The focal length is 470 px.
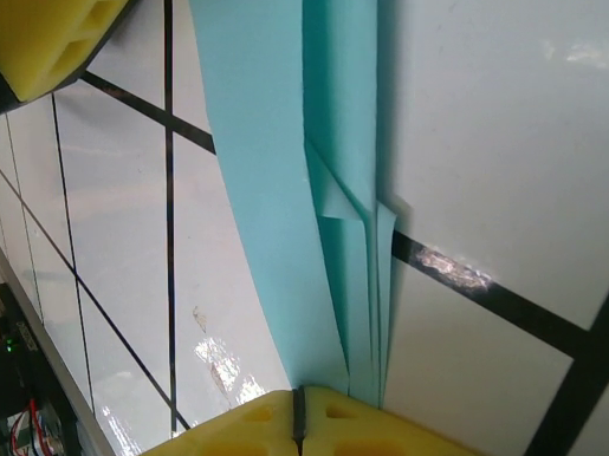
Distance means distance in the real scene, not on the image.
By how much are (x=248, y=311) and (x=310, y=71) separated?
58 millimetres

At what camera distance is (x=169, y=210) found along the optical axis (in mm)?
127

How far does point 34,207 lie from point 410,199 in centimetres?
25.7

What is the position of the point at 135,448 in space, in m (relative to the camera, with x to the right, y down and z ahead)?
(-0.080, 0.105, 0.215)

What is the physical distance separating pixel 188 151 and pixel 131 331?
9.5cm

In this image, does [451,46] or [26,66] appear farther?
[26,66]

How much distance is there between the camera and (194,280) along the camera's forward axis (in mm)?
125

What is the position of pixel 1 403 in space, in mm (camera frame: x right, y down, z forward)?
(-235, 136, 347)

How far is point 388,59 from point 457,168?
1.8 cm

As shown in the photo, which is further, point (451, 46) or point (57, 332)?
point (57, 332)

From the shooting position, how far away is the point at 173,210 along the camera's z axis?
0.410 ft

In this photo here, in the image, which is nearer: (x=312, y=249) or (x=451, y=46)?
(x=451, y=46)

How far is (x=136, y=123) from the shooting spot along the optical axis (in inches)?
5.11

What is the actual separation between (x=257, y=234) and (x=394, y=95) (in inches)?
1.47

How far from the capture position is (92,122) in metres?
0.157

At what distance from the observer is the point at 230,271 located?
0.109 m

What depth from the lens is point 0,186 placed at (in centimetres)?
33.8

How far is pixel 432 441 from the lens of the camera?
0.222 ft

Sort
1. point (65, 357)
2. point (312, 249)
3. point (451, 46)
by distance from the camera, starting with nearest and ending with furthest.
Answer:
1. point (451, 46)
2. point (312, 249)
3. point (65, 357)

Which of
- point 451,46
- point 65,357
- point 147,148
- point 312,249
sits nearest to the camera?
point 451,46

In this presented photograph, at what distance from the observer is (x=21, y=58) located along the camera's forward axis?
0.302 ft

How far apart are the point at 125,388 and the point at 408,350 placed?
0.551 feet

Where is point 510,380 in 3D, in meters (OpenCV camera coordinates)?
(0.027, 0.020, 0.061)
